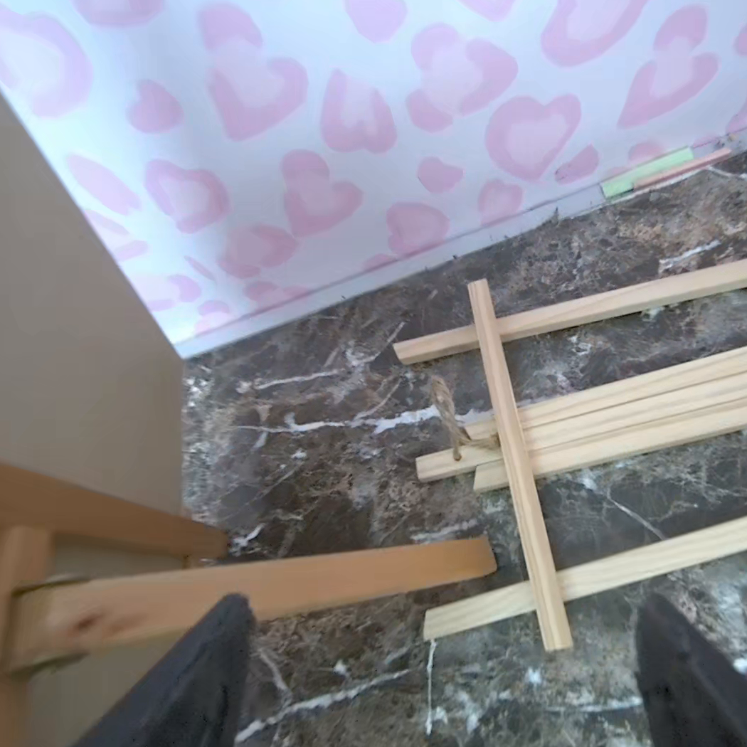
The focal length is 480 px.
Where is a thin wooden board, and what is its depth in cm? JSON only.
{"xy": [113, 611], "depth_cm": 15.7}
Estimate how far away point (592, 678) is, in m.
0.269
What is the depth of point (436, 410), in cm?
36.3
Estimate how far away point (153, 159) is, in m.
0.339
